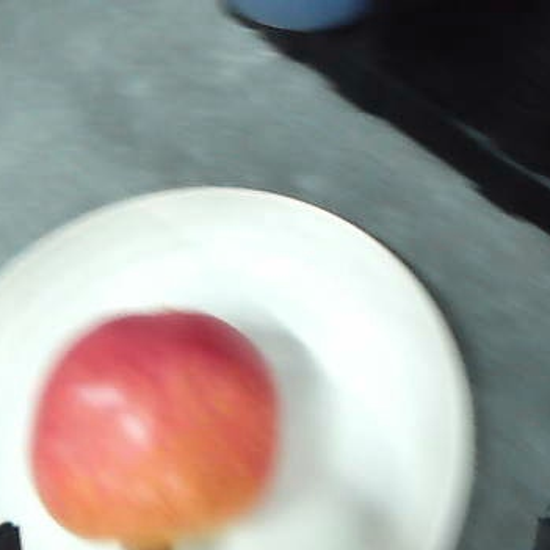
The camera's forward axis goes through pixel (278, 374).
Question: What translation vector, in cm, points from the camera to the pomegranate? Axes: x right, y down, z forward.
Answer: (-3.4, 1.6, 19.7)

